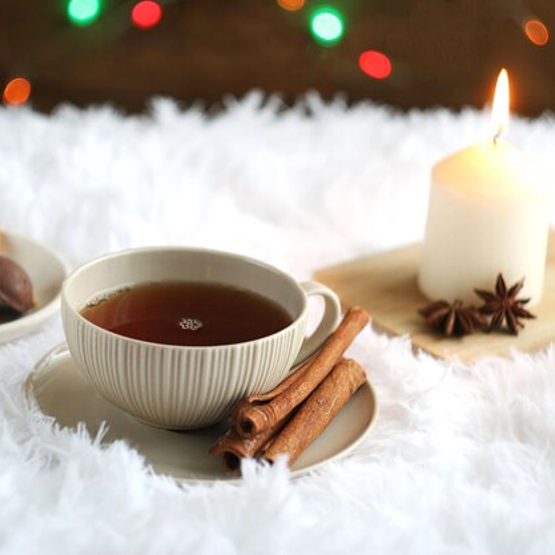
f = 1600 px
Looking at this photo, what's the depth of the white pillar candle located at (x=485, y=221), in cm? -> Approximately 82.7cm.
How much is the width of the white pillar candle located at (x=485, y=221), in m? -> About 0.063m, judging by the image.
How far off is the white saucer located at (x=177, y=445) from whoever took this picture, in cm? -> Maybe 68.3cm.
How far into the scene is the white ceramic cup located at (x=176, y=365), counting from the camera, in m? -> Around 0.655m.
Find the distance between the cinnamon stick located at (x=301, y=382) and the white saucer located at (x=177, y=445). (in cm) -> roughly 6.2cm
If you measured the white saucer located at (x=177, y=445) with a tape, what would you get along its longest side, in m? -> Probably 0.141m.
